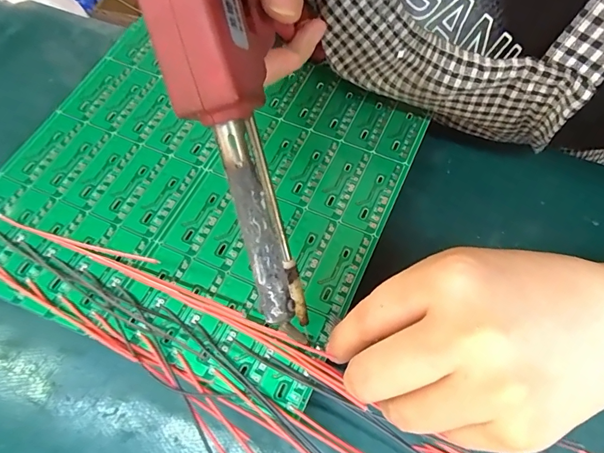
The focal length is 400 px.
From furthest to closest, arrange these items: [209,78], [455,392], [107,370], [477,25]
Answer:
1. [107,370]
2. [477,25]
3. [209,78]
4. [455,392]

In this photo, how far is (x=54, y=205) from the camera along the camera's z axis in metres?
0.239

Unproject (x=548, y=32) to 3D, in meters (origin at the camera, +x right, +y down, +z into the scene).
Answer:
(0.109, -0.086, 0.162)

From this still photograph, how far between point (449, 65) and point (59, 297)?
0.221 m

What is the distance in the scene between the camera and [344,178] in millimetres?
226

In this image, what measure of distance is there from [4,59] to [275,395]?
323 millimetres

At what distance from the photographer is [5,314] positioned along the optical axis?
25.0cm

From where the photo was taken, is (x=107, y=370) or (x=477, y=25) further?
(x=107, y=370)

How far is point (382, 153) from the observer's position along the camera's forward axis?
23.0 centimetres

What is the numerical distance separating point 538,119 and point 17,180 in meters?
0.285

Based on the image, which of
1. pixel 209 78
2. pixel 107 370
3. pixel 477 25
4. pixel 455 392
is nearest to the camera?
pixel 455 392

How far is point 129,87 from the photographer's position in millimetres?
270

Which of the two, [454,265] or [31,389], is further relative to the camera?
[31,389]

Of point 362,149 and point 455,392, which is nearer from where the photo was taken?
point 455,392

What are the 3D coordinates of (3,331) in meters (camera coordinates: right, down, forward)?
(-0.160, 0.057, 0.247)

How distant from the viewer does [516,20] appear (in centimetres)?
17.4

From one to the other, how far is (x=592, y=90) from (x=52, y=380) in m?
0.298

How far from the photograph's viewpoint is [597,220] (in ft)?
0.735

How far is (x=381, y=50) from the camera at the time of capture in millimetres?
226

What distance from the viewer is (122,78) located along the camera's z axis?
27.3 cm

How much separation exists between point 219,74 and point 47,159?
0.161 m

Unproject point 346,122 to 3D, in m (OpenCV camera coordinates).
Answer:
(0.029, -0.063, 0.241)

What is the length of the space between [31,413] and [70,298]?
0.067 meters
